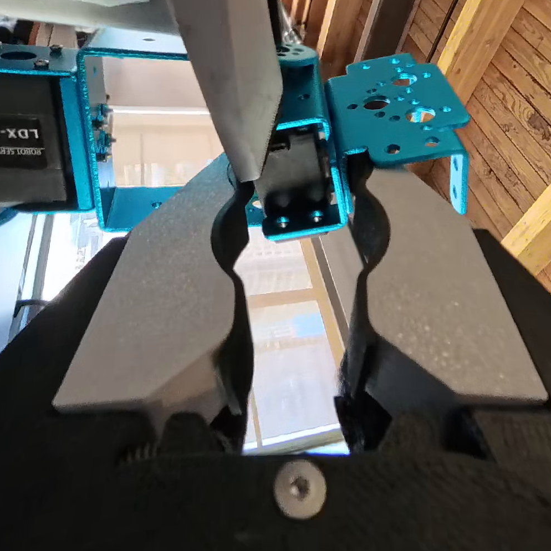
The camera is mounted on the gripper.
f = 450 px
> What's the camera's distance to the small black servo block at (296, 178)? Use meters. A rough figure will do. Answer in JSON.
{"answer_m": 0.12}
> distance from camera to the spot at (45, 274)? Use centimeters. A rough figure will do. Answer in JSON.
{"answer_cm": 412}
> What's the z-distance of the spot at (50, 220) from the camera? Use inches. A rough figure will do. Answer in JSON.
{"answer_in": 172}
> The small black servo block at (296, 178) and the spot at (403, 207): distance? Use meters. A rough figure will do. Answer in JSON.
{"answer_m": 0.03}
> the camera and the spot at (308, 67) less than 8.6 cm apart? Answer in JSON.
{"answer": false}
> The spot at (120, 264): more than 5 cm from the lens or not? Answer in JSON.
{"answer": true}
